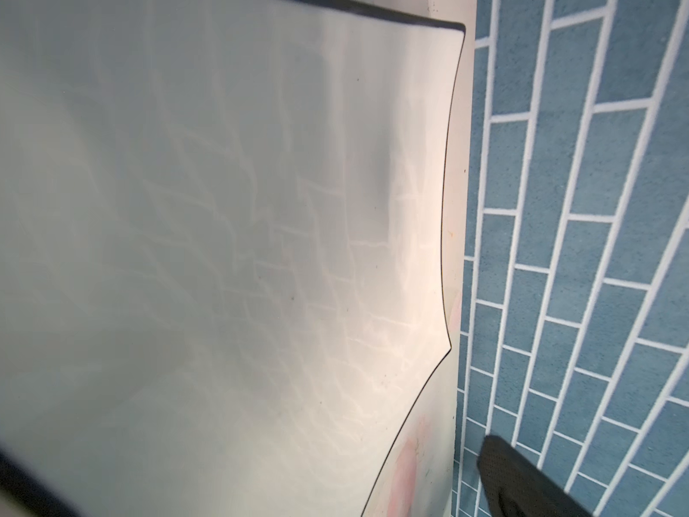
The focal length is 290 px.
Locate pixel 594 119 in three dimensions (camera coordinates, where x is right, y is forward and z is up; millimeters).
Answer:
(218, 269, 112)

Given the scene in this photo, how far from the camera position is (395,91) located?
18.4 centimetres

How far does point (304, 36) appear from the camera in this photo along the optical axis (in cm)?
12.5

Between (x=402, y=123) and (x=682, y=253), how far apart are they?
0.934 feet

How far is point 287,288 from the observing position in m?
0.135

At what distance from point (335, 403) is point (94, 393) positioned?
5.19 inches

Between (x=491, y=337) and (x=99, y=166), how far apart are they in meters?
0.464

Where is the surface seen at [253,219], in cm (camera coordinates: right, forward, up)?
(-3.6, 11.6, 1.4)

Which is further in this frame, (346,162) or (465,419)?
(465,419)

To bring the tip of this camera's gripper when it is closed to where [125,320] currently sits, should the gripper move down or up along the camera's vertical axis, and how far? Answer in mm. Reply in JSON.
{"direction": "up", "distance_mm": 41}

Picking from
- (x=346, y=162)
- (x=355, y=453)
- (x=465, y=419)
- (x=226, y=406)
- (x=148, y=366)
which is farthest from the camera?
(x=465, y=419)

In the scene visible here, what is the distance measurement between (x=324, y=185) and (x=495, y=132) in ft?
0.837

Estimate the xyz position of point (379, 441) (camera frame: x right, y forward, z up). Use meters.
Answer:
(0.031, 0.247, -0.152)

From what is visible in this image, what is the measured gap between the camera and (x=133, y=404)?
88 millimetres

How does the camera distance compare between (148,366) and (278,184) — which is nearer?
(148,366)

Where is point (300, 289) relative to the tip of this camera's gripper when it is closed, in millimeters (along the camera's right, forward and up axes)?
(-19, 52, 43)

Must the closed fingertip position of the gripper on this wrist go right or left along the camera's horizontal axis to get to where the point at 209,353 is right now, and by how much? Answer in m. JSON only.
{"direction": "left", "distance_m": 0.049}

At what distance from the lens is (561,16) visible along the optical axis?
258mm

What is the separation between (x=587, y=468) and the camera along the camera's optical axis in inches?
16.24

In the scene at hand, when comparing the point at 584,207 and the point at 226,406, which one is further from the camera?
the point at 584,207

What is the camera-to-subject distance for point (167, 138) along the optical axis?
8.9 cm

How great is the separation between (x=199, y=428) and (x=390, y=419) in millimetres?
198

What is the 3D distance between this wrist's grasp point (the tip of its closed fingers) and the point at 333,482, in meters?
0.137

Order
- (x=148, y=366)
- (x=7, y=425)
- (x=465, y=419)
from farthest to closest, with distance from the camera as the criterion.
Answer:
(x=465, y=419) → (x=148, y=366) → (x=7, y=425)

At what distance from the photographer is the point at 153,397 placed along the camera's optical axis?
93 mm

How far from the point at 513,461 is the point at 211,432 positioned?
10.8cm

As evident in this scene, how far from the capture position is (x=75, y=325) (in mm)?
76
